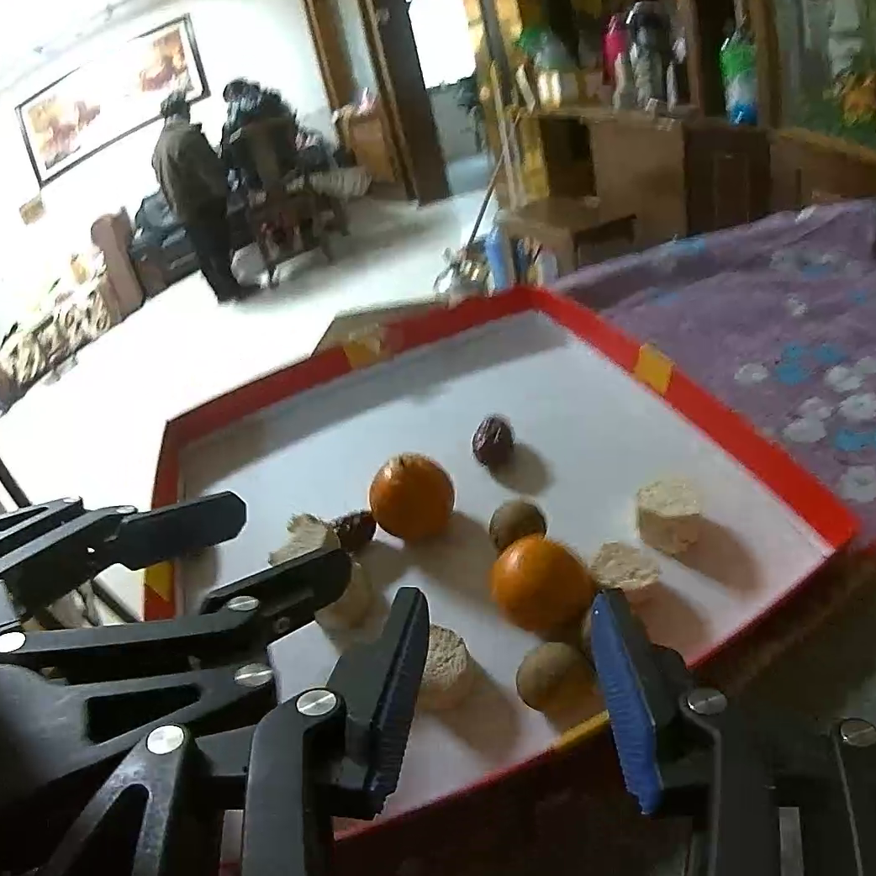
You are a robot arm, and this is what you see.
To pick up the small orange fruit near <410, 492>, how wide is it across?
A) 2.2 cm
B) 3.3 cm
B)
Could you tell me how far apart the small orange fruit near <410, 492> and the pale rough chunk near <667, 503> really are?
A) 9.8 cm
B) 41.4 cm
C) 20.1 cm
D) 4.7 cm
A)
